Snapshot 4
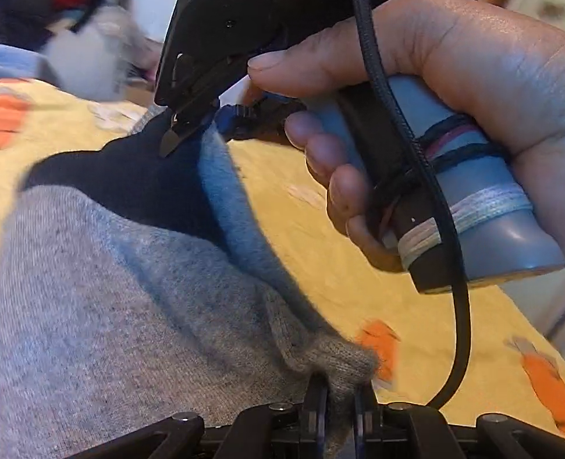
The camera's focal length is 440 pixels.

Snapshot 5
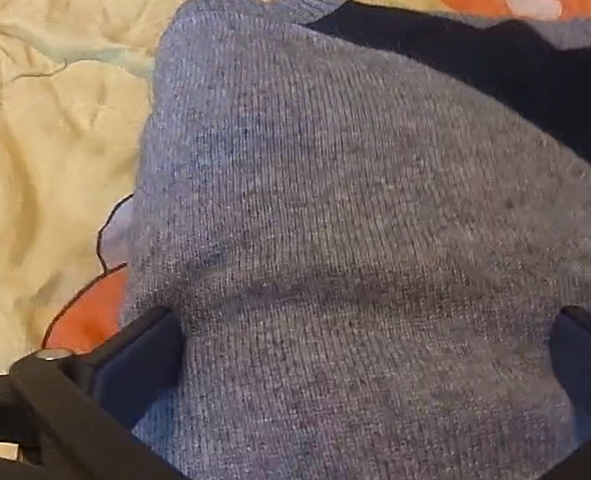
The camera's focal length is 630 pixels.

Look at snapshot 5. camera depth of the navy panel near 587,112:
190 mm
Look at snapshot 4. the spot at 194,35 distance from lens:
177 mm
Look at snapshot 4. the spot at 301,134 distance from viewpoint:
172 mm
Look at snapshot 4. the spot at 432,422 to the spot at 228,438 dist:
45 mm
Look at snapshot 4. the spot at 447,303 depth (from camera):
500 mm
